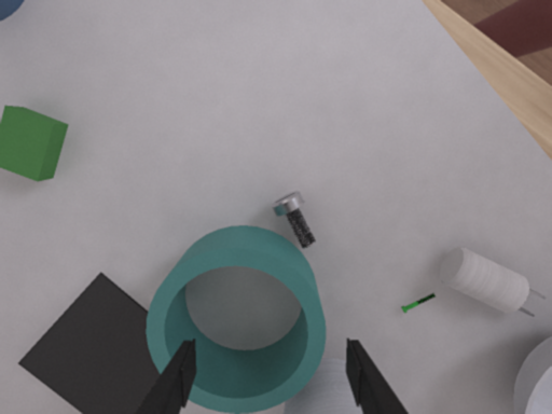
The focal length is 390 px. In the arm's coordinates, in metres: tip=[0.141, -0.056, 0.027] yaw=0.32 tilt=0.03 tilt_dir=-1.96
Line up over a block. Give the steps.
Block: at (30, 142)
Where the gripper would land: (273, 290)
Error right in the picture ≈ -0.136 m
Error up in the picture ≈ 0.095 m
Picture right, in the arm's axes = (cos(yaw), sin(yaw)) = (cos(0.32), sin(0.32)) = (0.949, 0.315)
Picture up, in the arm's axes = (-sin(yaw), cos(yaw)) = (-0.315, 0.949)
Move = error right × picture right + error up × picture up = -0.136 × (0.949, 0.315) + 0.095 × (-0.315, 0.949) = (-0.159, 0.047) m
Target = tip + move = (0.141, -0.056) + (-0.159, 0.047) = (-0.018, -0.009) m
Length of the move = √((-0.159)² + 0.047²) = 0.166 m
Lined up already (within 0.02 m)? 0.166 ≥ 0.02, so no
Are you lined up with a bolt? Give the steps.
Bolt: at (294, 217)
Where the gripper would land: (273, 290)
Error right in the picture ≈ 0.013 m
Error up in the picture ≈ 0.052 m
Picture right, in the arm's axes = (cos(yaw), sin(yaw)) = (cos(0.32), sin(0.32)) = (0.949, 0.315)
Picture up, in the arm's axes = (-sin(yaw), cos(yaw)) = (-0.315, 0.949)
Move = error right × picture right + error up × picture up = 0.013 × (0.949, 0.315) + 0.052 × (-0.315, 0.949) = (-0.004, 0.053) m
Target = tip + move = (0.141, -0.056) + (-0.004, 0.053) = (0.137, -0.003) m
Length of the move = √((-0.004)² + 0.053²) = 0.053 m
Lined up (within 0.02 m)? 0.053 ≥ 0.02, so no
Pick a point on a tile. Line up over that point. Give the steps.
Tile: at (97, 352)
Where the gripper would land: (273, 290)
Error right in the picture ≈ -0.116 m
Error up in the picture ≈ -0.043 m
Picture right, in the arm's axes = (cos(yaw), sin(yaw)) = (cos(0.32), sin(0.32)) = (0.949, 0.315)
Picture up, in the arm's axes = (-sin(yaw), cos(yaw)) = (-0.315, 0.949)
Move = error right × picture right + error up × picture up = -0.116 × (0.949, 0.315) + (-0.043) × (-0.315, 0.949) = (-0.097, -0.077) m
Target = tip + move = (0.141, -0.056) + (-0.097, -0.077) = (0.044, -0.133) m
Length of the move = √((-0.097)² + (-0.077)²) = 0.124 m
Lined up already (within 0.02 m)? 0.124 ≥ 0.02, so no
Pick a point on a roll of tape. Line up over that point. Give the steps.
Roll of tape: at (228, 367)
Where the gripper would land: (273, 290)
Error right in the picture ≈ -0.027 m
Error up in the picture ≈ -0.041 m
Picture right, in the arm's axes = (cos(yaw), sin(yaw)) = (cos(0.32), sin(0.32)) = (0.949, 0.315)
Picture up, in the arm's axes = (-sin(yaw), cos(yaw)) = (-0.315, 0.949)
Move = error right × picture right + error up × picture up = -0.027 × (0.949, 0.315) + (-0.041) × (-0.315, 0.949) = (-0.013, -0.047) m
Target = tip + move = (0.141, -0.056) + (-0.013, -0.047) = (0.128, -0.103) m
Length of the move = √((-0.013)² + (-0.047)²) = 0.049 m
Lined up already (within 0.02 m)? 0.049 ≥ 0.02, so no
